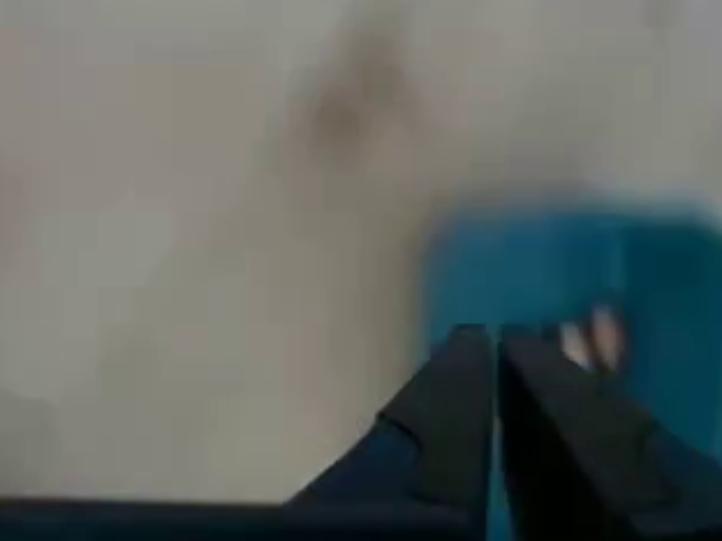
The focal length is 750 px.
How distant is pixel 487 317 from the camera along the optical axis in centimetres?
28.7

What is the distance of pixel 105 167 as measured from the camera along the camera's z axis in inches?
9.60

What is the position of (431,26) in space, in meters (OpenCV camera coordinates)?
(0.024, -0.084, 0.254)

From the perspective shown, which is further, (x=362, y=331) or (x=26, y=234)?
(x=362, y=331)

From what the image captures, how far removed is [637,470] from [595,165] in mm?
235

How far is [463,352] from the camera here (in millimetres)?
94

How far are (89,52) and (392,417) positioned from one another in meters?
0.198

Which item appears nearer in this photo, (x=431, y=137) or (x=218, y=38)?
(x=218, y=38)

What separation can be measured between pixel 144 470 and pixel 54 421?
1.41 inches

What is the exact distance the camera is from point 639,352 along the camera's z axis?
0.980 ft

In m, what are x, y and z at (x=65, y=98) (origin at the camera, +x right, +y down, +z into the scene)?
(-0.092, -0.054, 0.236)

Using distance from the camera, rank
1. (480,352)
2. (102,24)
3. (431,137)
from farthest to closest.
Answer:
1. (431,137)
2. (102,24)
3. (480,352)

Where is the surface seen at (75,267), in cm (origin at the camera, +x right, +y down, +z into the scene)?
(-9.3, -0.1, 25.0)

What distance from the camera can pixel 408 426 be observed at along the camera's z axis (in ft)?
0.242

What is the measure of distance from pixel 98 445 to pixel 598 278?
19.5 cm

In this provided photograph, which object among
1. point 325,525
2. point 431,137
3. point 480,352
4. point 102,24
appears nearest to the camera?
point 325,525

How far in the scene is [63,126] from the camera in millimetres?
238

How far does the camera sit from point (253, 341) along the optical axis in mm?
271

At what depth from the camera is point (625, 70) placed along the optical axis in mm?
274

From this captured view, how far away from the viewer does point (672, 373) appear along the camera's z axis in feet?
0.966

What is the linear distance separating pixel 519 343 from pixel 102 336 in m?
0.195

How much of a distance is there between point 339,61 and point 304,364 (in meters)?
0.109

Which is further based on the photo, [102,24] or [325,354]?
[325,354]
